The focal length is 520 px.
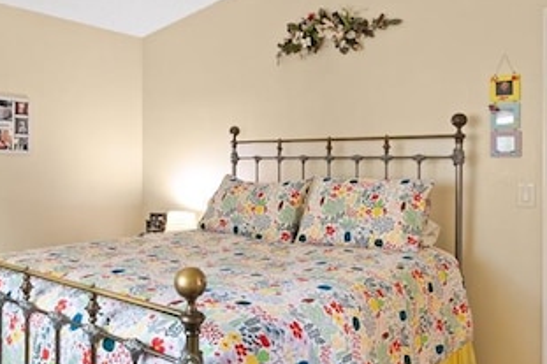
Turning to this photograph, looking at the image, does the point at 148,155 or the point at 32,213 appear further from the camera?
the point at 148,155

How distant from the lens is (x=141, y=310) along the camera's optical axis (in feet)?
4.80

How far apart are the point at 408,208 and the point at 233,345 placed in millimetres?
1686

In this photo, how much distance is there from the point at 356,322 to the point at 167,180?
9.16 feet

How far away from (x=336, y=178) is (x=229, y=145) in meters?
0.96

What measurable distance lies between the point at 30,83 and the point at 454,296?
3.05 meters

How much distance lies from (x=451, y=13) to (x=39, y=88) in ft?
9.11

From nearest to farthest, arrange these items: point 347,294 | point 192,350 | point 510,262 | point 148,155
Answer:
point 192,350 < point 347,294 < point 510,262 < point 148,155

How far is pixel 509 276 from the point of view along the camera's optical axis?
9.80ft

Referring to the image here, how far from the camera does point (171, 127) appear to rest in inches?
168

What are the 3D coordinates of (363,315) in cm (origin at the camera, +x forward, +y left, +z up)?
(187, -29, -46)

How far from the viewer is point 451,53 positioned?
3.08 m

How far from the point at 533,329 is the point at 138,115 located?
3.22 meters

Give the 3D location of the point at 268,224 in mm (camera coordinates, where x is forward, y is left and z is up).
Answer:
(3027, 51, -242)

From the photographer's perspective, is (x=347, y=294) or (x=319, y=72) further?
(x=319, y=72)

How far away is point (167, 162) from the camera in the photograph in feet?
14.1

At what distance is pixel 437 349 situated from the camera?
2.51 meters

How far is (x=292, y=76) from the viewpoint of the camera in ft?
11.9

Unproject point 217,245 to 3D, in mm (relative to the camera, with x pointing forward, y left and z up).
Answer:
(2727, 312, -333)

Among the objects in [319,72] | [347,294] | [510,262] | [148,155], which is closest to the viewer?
[347,294]

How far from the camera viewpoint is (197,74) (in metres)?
4.10

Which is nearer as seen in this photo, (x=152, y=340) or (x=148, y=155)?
(x=152, y=340)

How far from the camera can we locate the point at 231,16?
3925 mm
